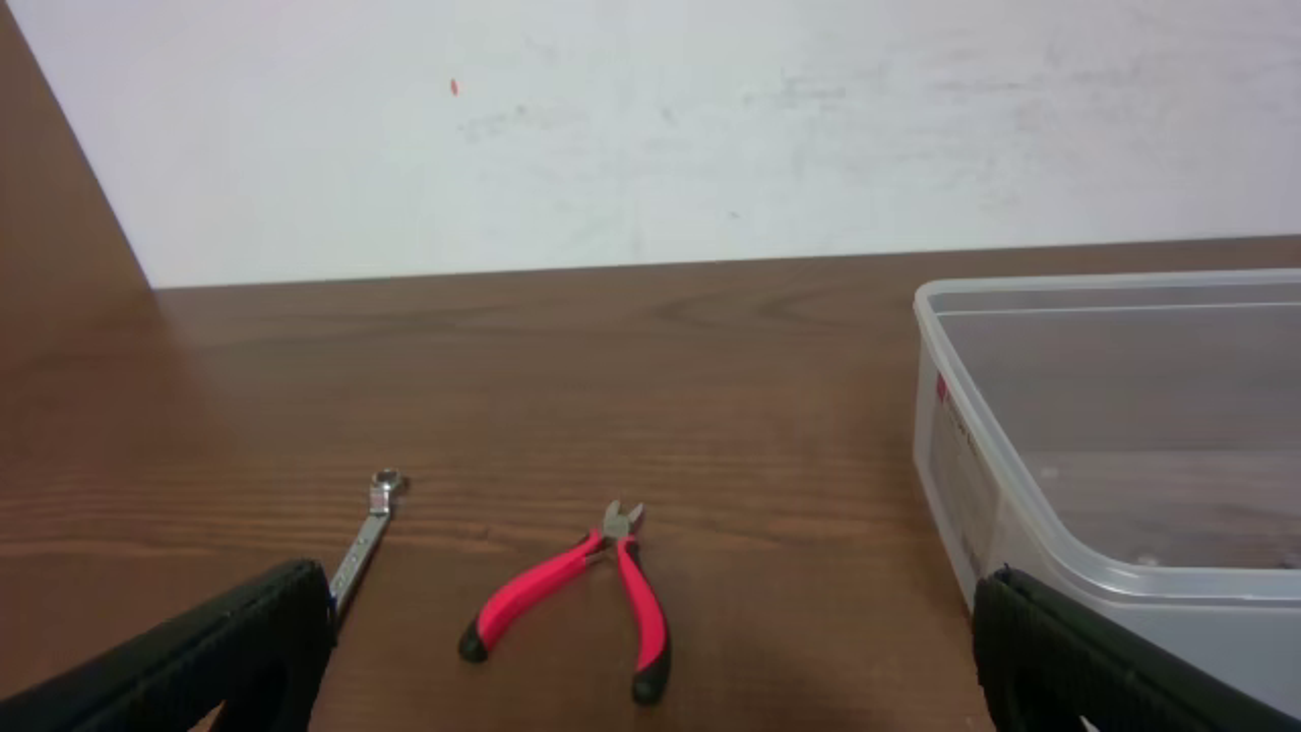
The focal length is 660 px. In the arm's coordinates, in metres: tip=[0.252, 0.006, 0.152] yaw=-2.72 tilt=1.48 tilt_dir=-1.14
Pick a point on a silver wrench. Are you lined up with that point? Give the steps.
Silver wrench: at (362, 550)
Where the gripper would land, going straight down: below the image
Error right in the image: about -0.156 m
Error up in the image: about 0.166 m
Image right, in the arm's axes = (cos(yaw), sin(yaw)) = (cos(-2.72), sin(-2.72)) = (-0.912, -0.409)
Image up, in the arm's axes = (-sin(yaw), cos(yaw)) = (0.409, -0.912)
Move = error right * image right + error up * image up = -0.156 * (-0.912, -0.409) + 0.166 * (0.409, -0.912) = (0.210, -0.088) m
Goal = tip + move = (0.252, 0.006) + (0.210, -0.088) = (0.462, -0.082) m
Distance to move = sqrt(0.210^2 + (-0.088)^2) = 0.228 m
Lined up (within 0.02 m)? 0.228 >= 0.02, so no
